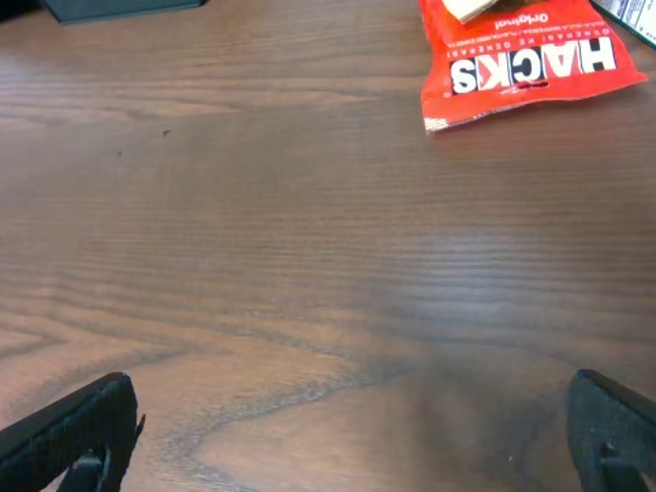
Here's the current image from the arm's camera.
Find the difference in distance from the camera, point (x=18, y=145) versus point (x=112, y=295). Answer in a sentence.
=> Taking point (x=112, y=295) as the reference, point (x=18, y=145) is farther away by 11.2 cm.
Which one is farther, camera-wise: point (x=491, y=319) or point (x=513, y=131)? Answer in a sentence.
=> As for point (x=491, y=319) and point (x=513, y=131), the farther away is point (x=513, y=131).
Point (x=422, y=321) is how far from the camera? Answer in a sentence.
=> The range from the camera to point (x=422, y=321) is 20.5 cm.
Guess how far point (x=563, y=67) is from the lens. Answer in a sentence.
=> The camera sees point (x=563, y=67) at a depth of 24.0 cm.
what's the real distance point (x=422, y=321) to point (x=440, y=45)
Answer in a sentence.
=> The distance from point (x=422, y=321) to point (x=440, y=45) is 17.8 cm.
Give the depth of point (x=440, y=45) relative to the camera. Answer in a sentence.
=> From the lens, point (x=440, y=45) is about 27.5 cm away.
